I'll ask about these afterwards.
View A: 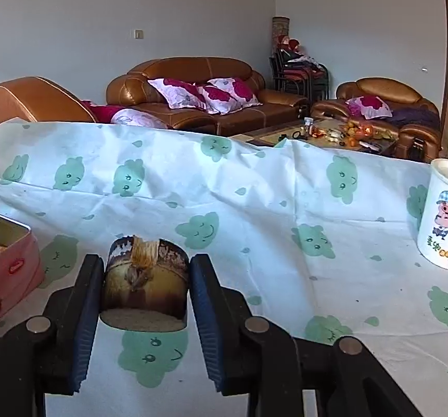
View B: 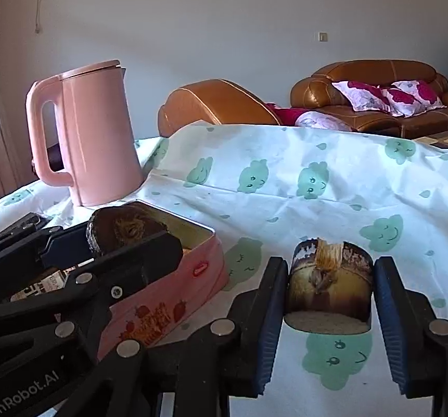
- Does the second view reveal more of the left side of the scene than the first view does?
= yes
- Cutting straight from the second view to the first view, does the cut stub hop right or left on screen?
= left
